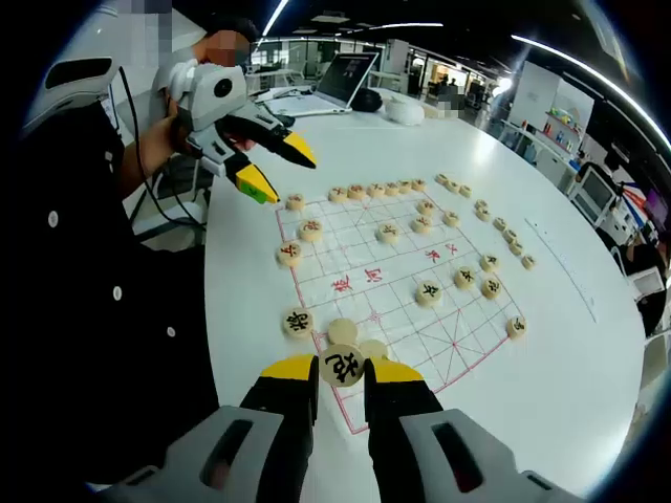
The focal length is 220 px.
By how much does the camera's distance to the surface at <170, 236> exceed its distance to the surface at <432, 381>?
22 centimetres

Who's farther from the camera here, the surface at <320, 200> or the surface at <403, 255>?
the surface at <320, 200>

Tell me which of the surface at <458, 122> and the surface at <328, 203> sits nearer to the lens.
the surface at <328, 203>

What depth would a depth sensor at the camera report for the surface at <220, 91>?
15 centimetres

